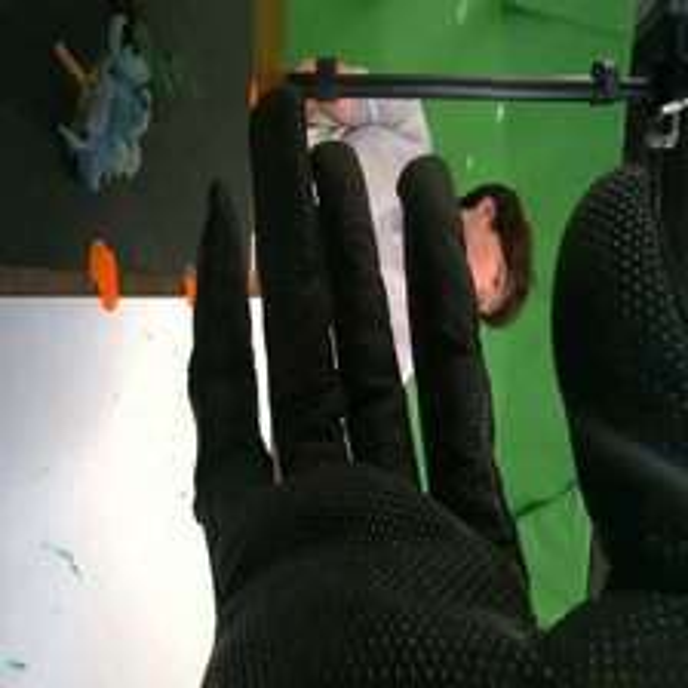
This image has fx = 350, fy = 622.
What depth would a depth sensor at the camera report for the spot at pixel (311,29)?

It's 1125mm away.

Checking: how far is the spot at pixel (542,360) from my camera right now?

1285mm.

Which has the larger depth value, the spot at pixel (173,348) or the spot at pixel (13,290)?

Looks like the spot at pixel (173,348).

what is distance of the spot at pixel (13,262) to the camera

129mm or so.

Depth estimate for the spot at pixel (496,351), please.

I'd say 1292mm.

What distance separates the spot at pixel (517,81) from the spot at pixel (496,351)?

About 986mm apart.

